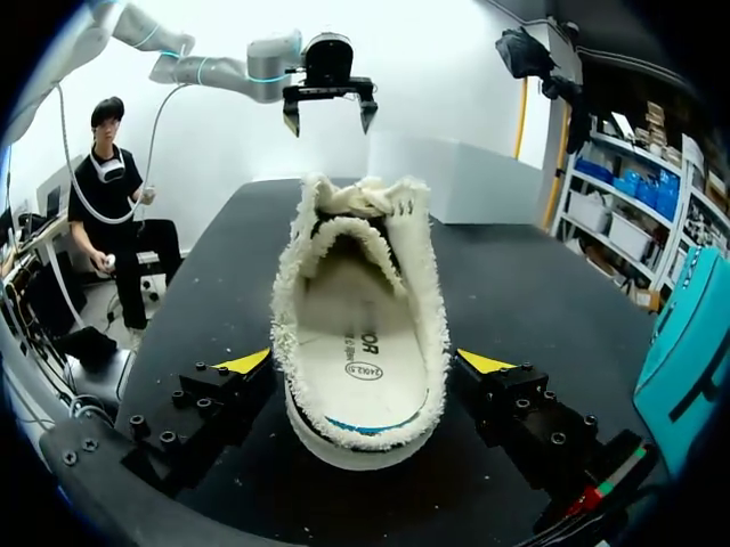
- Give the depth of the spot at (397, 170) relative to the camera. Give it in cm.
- Its depth is about 50.6 centimeters.
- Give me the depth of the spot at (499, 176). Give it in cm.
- The depth is 37.0 centimeters.
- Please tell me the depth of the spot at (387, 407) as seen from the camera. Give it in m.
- About 0.084 meters.
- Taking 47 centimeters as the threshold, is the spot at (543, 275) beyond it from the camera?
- no
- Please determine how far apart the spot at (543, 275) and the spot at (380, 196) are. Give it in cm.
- About 25.5 centimeters, straight-line.
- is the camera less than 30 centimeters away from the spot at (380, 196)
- yes
